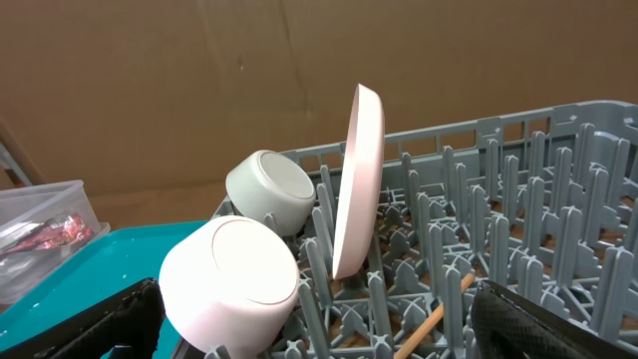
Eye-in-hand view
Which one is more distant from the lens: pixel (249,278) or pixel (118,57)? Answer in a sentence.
Pixel (118,57) is further.
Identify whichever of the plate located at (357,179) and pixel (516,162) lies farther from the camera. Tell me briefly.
Farther: pixel (516,162)
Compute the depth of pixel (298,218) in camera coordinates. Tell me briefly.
Depth: 38.9 cm.
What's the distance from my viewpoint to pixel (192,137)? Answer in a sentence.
That's 68.7 cm.
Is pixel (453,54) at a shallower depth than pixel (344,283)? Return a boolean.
false
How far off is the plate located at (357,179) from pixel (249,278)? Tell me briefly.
roughly 11.2 cm
